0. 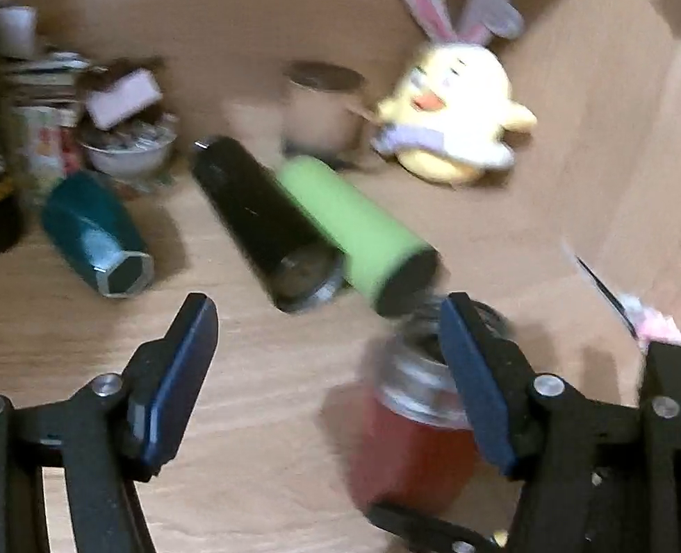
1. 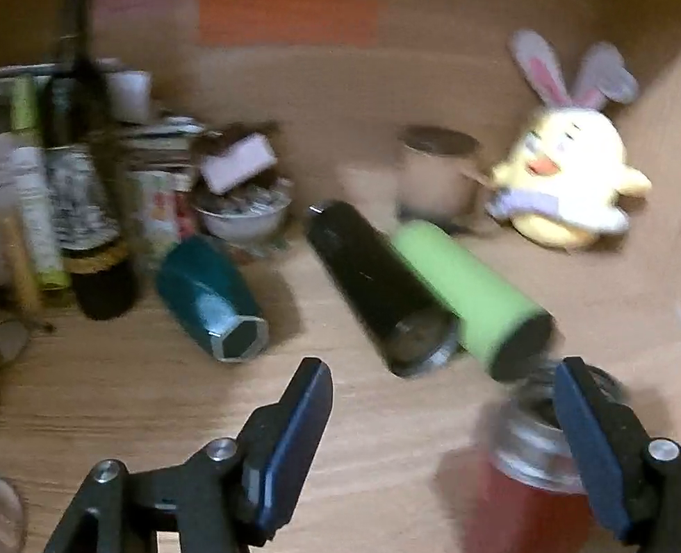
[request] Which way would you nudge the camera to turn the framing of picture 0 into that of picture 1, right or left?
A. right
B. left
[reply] B. left
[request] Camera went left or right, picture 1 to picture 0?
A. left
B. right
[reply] B. right
